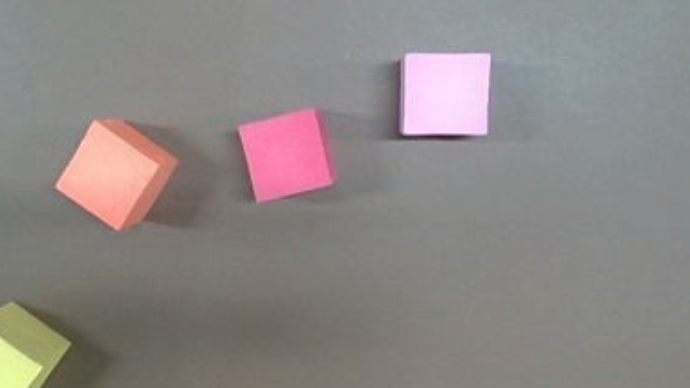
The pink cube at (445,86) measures 6.3 cm across.
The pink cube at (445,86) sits 51.8 cm from the camera.
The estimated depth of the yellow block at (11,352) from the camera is 55.9 cm.
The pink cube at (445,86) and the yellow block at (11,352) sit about 39.6 cm from each other.
